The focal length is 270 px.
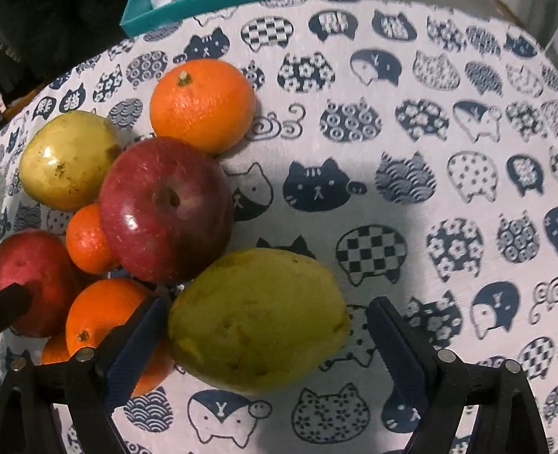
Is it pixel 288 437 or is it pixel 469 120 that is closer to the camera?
pixel 288 437

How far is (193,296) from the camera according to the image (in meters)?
0.096

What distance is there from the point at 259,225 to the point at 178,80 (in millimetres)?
94

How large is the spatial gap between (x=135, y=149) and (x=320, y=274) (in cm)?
9.7

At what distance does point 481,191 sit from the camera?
136 millimetres

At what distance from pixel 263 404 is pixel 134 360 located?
3.13 inches

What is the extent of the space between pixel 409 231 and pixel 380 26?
0.528ft

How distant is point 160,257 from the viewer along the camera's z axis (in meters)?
0.103

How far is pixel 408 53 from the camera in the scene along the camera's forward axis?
15.6 cm

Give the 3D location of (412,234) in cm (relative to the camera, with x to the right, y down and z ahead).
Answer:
(7.7, 0.4, 14.0)

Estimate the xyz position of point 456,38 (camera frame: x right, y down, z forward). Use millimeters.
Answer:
(156, -162, 148)

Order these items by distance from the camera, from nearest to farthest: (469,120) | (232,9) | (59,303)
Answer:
1. (59,303)
2. (469,120)
3. (232,9)

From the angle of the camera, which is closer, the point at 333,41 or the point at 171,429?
the point at 171,429

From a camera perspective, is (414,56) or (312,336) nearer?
(312,336)

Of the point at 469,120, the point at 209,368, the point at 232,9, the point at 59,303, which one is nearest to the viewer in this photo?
the point at 209,368

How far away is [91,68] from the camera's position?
0.187 m

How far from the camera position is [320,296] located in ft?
0.310

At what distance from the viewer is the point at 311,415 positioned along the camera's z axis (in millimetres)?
116

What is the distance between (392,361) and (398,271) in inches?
2.43

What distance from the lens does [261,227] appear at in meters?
0.153

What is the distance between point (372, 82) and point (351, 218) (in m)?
0.101

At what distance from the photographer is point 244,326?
3.38 inches

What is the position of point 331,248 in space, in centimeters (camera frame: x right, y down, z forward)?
(2.9, 1.2, 14.5)
